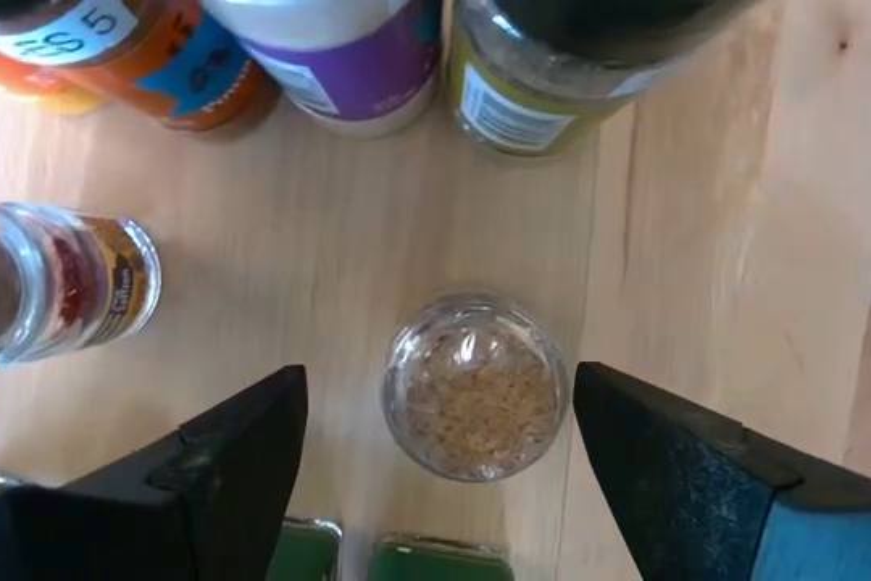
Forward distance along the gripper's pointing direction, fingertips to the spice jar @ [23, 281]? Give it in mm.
5 mm.

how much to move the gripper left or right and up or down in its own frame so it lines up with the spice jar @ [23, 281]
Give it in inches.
Left: 3.5 in, then up: 0.8 in.

